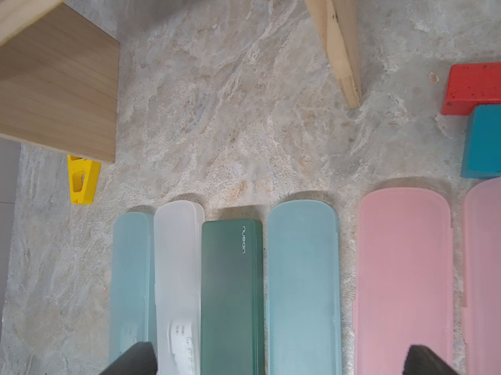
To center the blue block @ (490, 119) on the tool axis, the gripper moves 0.161 meters right and 0.050 meters up.
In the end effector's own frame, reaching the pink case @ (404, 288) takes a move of 0.111 meters right, 0.084 meters down and 0.120 meters forward.
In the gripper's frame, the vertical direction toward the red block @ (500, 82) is up.
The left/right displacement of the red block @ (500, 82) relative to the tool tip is 0.166 meters right.
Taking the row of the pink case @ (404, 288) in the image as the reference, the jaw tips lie below it.
